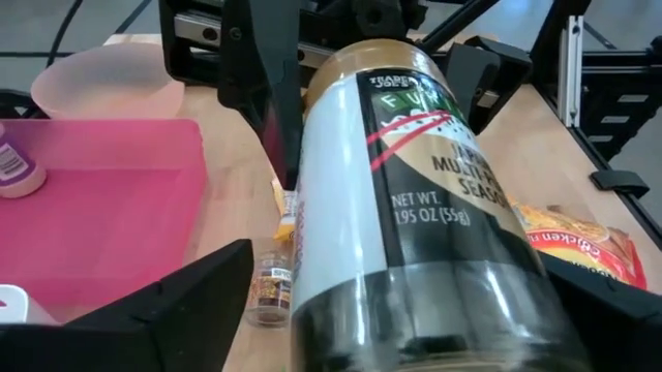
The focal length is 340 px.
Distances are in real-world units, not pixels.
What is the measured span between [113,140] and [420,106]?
0.39 metres

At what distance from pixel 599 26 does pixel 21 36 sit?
13.884 ft

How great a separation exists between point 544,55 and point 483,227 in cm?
56.6

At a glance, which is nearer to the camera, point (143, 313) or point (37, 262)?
point (143, 313)

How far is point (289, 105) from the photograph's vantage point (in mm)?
117

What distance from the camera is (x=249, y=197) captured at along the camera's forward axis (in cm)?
37.5

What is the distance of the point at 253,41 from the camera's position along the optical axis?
0.418ft

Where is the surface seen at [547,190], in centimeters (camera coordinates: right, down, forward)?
(24.9, 0.2, 38.7)

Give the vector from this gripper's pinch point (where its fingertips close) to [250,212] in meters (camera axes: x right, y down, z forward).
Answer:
(-0.100, 0.006, 0.253)

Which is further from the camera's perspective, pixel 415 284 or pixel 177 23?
pixel 177 23

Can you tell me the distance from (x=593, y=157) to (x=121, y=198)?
0.58m

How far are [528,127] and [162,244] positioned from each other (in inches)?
18.60

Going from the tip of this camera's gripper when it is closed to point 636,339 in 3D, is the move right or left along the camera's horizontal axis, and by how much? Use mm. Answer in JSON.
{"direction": "right", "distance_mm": 43}

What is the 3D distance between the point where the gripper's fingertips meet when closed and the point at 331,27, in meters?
0.11

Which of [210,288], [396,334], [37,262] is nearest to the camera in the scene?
[396,334]

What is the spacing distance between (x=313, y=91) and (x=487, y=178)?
0.07m

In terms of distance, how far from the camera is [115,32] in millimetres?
2443

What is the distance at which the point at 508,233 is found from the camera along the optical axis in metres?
0.07

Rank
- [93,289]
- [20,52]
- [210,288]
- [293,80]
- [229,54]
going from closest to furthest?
[210,288], [293,80], [229,54], [93,289], [20,52]

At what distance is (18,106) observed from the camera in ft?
1.41

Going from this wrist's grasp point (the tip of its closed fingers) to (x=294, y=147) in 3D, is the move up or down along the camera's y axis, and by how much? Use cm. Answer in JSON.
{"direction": "up", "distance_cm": 3.3}

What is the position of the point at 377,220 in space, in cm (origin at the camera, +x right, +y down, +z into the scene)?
(0.8, 0.6, 6.5)

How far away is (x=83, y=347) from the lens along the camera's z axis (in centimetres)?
4.5

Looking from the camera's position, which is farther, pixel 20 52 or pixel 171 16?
pixel 20 52

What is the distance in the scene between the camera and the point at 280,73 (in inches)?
4.84

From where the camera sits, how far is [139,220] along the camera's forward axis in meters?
0.35

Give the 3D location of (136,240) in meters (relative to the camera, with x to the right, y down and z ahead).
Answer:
(-0.201, 0.052, 0.338)
